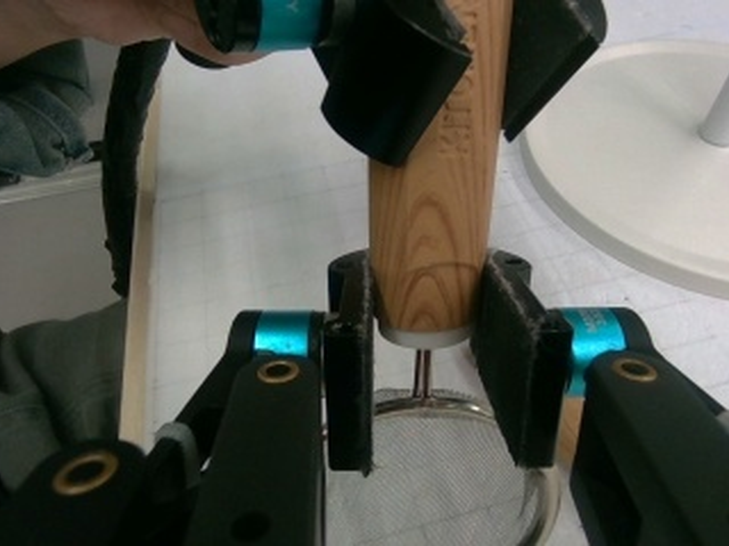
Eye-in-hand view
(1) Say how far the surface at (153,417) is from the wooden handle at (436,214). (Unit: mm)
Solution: 172 millimeters.
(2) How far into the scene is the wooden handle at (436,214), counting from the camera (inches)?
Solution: 3.2 inches.
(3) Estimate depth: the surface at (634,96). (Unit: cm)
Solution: 29.6 centimeters.
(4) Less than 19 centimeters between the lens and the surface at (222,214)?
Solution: No.
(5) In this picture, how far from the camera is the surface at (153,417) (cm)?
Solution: 20.5 centimeters.
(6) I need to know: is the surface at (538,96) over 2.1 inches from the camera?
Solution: Yes.
